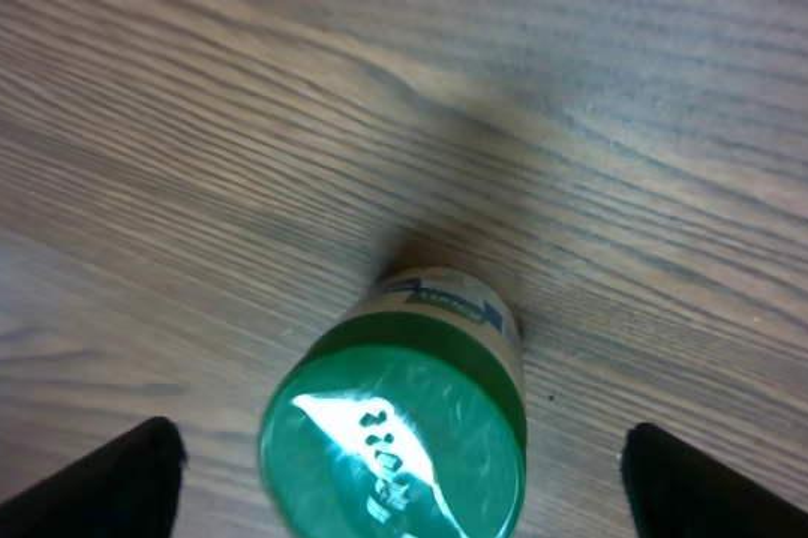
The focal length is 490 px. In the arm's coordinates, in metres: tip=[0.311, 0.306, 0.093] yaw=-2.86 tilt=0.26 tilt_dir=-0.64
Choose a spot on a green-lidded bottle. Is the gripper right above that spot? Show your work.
Green-lidded bottle: at (393, 435)
Spot straight below the gripper: (424, 408)
Offset right in the image ≈ -0.007 m
Offset up in the image ≈ -0.007 m
Image right, in the arm's axes = (cos(yaw), sin(yaw)) = (cos(-2.86), sin(-2.86)) = (-0.961, -0.278)
Image up, in the arm's axes = (-sin(yaw), cos(yaw)) = (0.278, -0.961)
Move = offset right · image right + offset up · image up = -0.007 · (-0.961, -0.278) + (-0.007) · (0.278, -0.961) = (0.005, 0.009) m
Target = tip + move = (0.311, 0.306) + (0.005, 0.009) = (0.316, 0.315) m
Distance to move = √(0.005² + 0.009²) = 0.010 m
Lined up (within 0.02 m)? 0.010 < 0.02, so yes
